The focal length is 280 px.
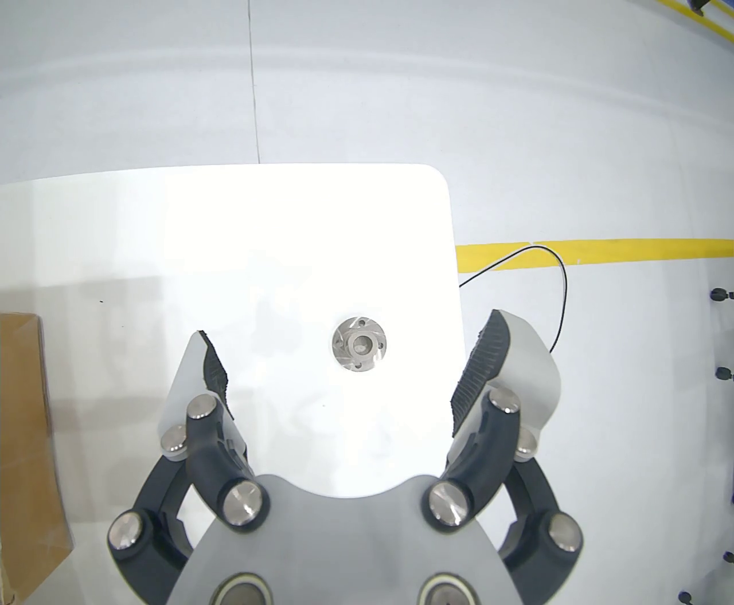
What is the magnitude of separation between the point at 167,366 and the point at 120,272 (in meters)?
0.098

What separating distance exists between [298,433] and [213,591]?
239mm

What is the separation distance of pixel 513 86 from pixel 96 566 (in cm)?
165.4

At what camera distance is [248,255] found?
0.894 ft

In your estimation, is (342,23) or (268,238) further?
(342,23)

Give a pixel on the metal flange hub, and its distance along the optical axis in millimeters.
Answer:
(358, 344), 278 millimeters

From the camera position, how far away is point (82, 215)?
0.249 metres

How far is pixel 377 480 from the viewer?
0.923 feet

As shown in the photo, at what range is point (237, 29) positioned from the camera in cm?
87.3

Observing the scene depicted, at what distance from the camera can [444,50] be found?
1.004m

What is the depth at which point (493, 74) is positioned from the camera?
103.9 centimetres

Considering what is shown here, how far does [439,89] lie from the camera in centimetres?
98.3

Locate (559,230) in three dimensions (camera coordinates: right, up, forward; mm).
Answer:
(780, 276, 1031)

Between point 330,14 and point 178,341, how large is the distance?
1.279m

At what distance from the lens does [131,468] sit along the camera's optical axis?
0.248m

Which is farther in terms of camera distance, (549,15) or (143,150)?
(549,15)

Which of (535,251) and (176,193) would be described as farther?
(535,251)

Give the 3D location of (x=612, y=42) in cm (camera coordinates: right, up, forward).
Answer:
(130.9, 133.6, 121.2)
